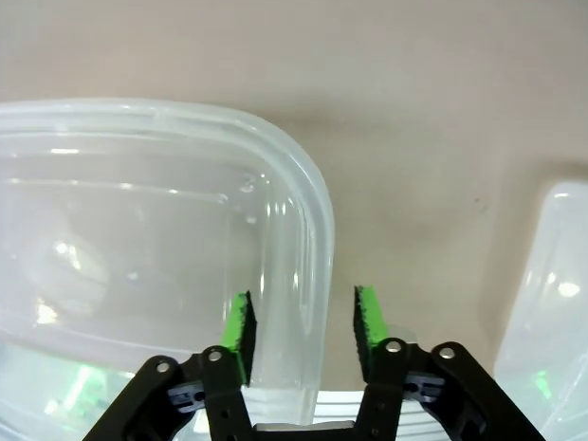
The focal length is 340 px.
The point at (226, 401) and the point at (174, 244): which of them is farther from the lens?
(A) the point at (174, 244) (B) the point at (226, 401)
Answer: (A)
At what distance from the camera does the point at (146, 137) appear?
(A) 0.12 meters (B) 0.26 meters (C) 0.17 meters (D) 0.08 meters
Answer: (C)
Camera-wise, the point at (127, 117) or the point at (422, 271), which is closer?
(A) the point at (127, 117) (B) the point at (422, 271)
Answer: (A)
